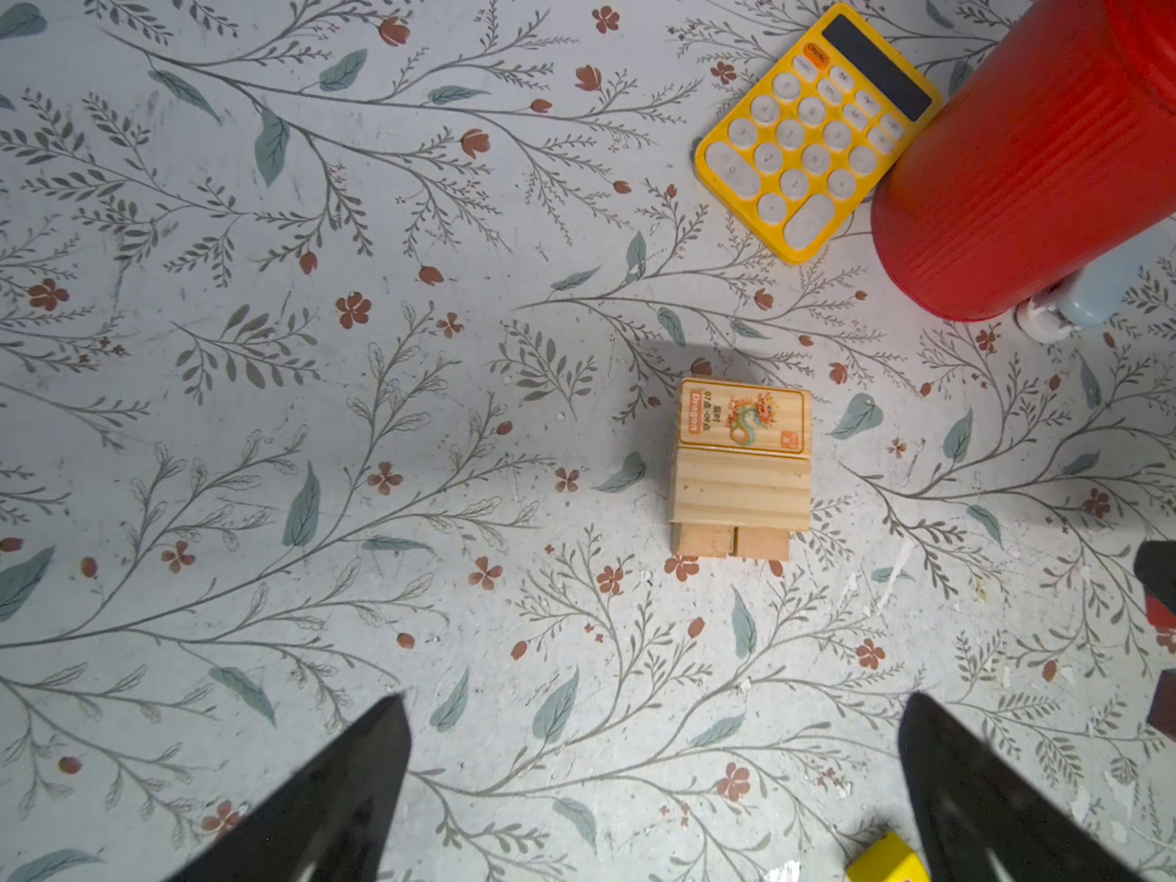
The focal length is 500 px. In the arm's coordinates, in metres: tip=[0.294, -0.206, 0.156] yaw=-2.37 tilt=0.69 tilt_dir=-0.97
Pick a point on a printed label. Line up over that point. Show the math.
Printed label: at (742, 419)
Where the gripper would land: (604, 624)
Gap right in the image ≈ 0.057 m
Gap up in the image ≈ 0.084 m
Image right, in the arm's axes = (cos(yaw), sin(yaw)) = (cos(-2.37), sin(-2.37)) = (-0.717, -0.697)
Image up, in the arm's axes = (-sin(yaw), cos(yaw)) = (0.697, -0.717)
Move = gap right × image right + gap up × image up = 0.057 × (-0.717, -0.697) + 0.084 × (0.697, -0.717) = (0.018, -0.100) m
Goal = tip + move = (0.294, -0.206) + (0.018, -0.100) = (0.312, -0.306) m
Distance to move = √(0.018² + (-0.100)²) = 0.102 m
Lined up already (within 0.02 m)? 0.102 ≥ 0.02, so no
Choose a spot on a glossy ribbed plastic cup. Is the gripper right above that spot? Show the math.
Glossy ribbed plastic cup: at (1077, 153)
Where the gripper would land: (604, 624)
Gap right in the image ≈ 0.170 m
Gap up in the image ≈ 0.169 m
Image right, in the arm's axes = (cos(yaw), sin(yaw)) = (cos(-2.37), sin(-2.37)) = (-0.717, -0.697)
Image up, in the arm's axes = (-sin(yaw), cos(yaw)) = (0.697, -0.717)
Move = gap right × image right + gap up × image up = 0.170 × (-0.717, -0.697) + 0.169 × (0.697, -0.717) = (-0.004, -0.240) m
Goal = tip + move = (0.294, -0.206) + (-0.004, -0.240) = (0.290, -0.446) m
Distance to move = √((-0.004)² + (-0.240)²) = 0.240 m
Lined up (within 0.02 m)? 0.240 ≥ 0.02, so no
